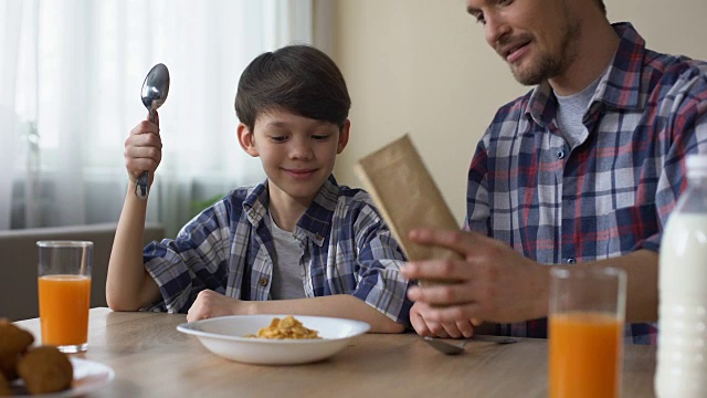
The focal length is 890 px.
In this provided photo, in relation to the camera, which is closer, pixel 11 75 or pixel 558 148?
pixel 558 148

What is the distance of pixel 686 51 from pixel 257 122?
2.47 m

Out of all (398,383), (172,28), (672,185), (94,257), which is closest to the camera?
(398,383)

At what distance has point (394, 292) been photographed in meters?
1.53

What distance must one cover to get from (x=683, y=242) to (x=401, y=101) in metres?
3.55

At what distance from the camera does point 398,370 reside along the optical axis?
114 centimetres

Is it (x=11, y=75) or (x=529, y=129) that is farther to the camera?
(x=11, y=75)

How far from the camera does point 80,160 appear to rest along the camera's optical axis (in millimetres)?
3205

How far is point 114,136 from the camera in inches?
132

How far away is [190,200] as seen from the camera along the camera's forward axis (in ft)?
12.4

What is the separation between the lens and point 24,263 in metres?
2.41

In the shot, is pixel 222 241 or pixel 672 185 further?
pixel 222 241

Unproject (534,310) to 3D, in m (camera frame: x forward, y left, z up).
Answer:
(1.17, -0.24, -0.15)

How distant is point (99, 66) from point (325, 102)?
5.53 feet

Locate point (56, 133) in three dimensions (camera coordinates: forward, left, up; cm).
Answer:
(312, 105, 23)

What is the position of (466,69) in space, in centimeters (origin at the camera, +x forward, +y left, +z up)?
(421, -54, 62)

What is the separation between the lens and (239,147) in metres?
4.04

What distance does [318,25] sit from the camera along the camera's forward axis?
4.48 metres

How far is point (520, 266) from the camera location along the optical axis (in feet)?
3.81

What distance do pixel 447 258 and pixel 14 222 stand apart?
2.23 meters

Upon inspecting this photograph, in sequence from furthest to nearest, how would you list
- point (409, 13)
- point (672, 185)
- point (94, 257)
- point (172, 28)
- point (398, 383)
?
1. point (409, 13)
2. point (172, 28)
3. point (94, 257)
4. point (672, 185)
5. point (398, 383)

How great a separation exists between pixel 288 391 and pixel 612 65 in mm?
1009

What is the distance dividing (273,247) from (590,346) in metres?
1.20
